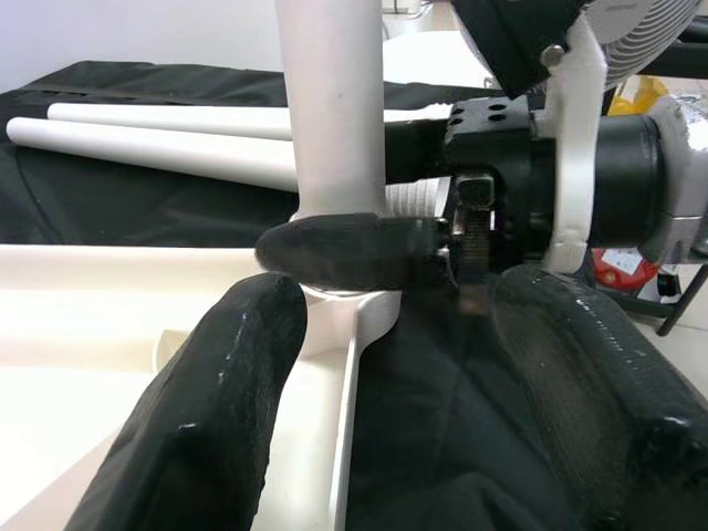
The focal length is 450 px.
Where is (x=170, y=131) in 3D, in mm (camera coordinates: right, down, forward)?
(-128, -93, 308)

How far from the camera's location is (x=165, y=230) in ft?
0.873

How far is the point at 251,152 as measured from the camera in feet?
0.899

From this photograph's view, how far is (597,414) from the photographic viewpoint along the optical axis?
6.2cm

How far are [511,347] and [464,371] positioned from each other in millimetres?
99

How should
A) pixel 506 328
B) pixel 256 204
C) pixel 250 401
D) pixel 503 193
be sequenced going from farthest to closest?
1. pixel 256 204
2. pixel 503 193
3. pixel 506 328
4. pixel 250 401

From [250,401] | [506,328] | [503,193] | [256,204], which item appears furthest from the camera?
[256,204]

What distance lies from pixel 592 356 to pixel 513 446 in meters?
0.114

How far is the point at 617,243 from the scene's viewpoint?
0.148 m

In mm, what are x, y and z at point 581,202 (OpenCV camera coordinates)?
(66, -19, 131)

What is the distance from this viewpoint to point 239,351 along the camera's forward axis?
65 millimetres

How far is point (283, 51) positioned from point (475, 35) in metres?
0.066

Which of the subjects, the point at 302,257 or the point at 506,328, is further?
the point at 302,257

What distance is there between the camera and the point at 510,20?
11.1 centimetres

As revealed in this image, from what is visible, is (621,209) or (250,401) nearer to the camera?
(250,401)

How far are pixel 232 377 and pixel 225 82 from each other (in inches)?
17.31

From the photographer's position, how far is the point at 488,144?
0.136m

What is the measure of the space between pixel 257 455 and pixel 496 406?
0.430ft

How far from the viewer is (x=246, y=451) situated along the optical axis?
0.063m

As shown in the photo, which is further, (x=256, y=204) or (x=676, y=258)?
(x=256, y=204)

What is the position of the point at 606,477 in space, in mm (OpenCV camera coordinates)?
(35, 29, 61)

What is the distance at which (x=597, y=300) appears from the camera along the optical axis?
0.072 meters

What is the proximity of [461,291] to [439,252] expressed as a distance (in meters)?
0.017
